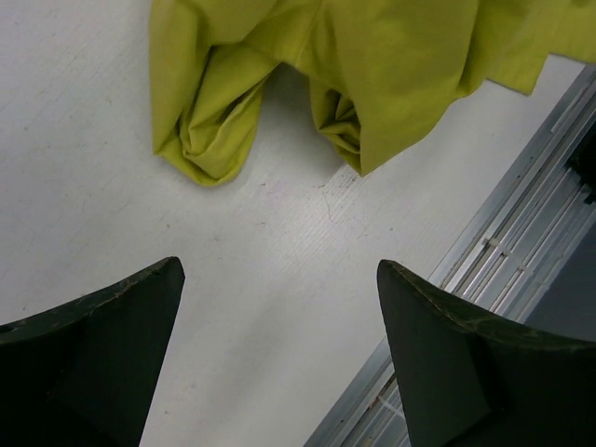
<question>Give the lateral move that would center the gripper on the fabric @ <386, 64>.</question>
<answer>Just about 61 millimetres right.</answer>
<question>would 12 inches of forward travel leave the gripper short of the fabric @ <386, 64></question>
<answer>no</answer>
